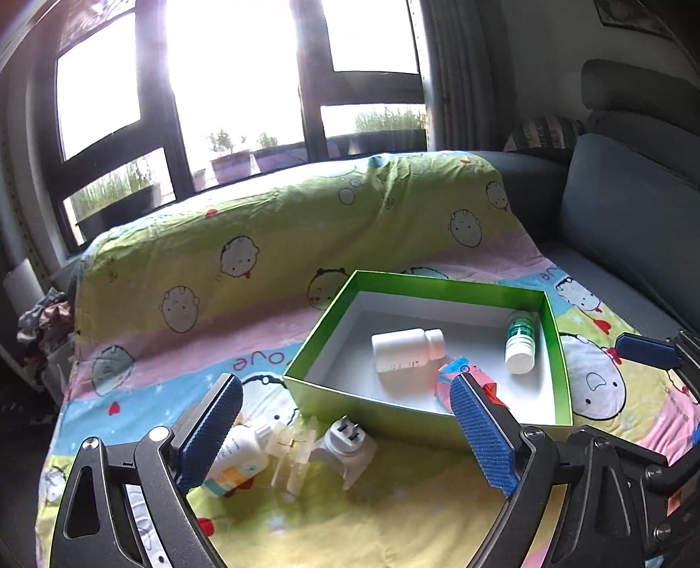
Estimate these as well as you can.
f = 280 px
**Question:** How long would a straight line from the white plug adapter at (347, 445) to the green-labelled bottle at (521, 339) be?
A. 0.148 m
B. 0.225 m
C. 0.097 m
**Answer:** B.

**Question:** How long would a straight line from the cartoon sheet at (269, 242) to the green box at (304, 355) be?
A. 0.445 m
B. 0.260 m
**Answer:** B.

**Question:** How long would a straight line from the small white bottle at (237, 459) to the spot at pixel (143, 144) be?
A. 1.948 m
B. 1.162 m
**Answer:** B.

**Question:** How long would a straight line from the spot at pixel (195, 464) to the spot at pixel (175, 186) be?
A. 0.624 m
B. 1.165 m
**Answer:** B.

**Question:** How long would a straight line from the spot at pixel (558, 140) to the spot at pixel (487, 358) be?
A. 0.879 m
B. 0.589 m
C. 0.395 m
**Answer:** A.

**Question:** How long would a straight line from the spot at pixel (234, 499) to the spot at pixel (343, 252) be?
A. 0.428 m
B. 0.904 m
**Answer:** A.

